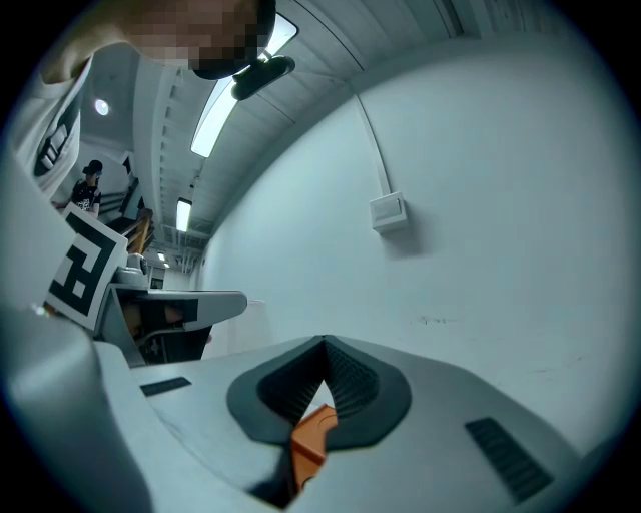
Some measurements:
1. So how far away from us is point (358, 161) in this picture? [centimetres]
48
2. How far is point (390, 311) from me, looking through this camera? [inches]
13
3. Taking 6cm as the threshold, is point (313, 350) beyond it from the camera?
Yes.
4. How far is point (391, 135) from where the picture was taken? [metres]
0.41
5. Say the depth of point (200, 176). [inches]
60
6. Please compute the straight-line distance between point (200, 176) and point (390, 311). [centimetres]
246
